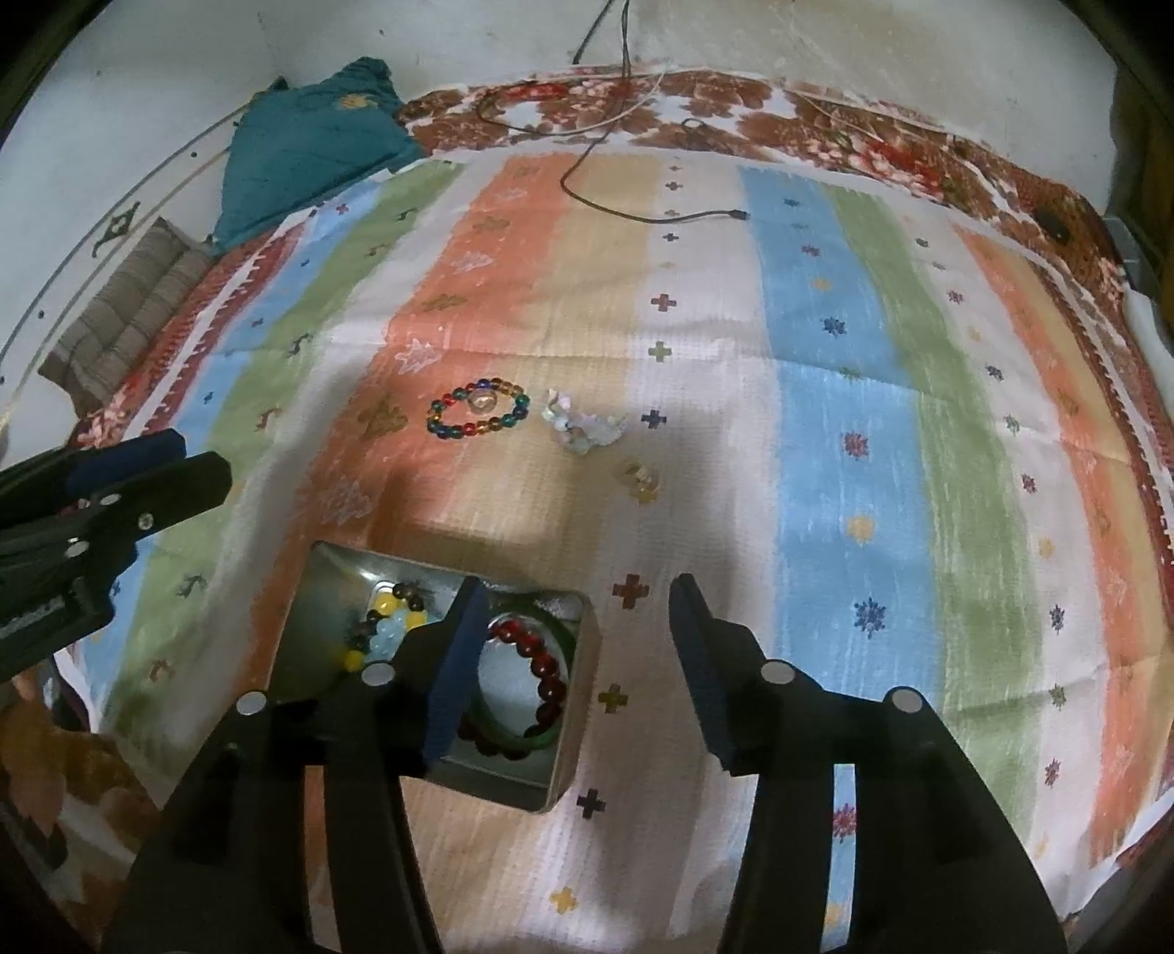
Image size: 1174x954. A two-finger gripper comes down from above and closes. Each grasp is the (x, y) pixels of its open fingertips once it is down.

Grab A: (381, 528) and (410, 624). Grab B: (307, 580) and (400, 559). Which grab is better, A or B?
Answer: A

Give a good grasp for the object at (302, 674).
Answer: [[338, 529], [365, 619]]

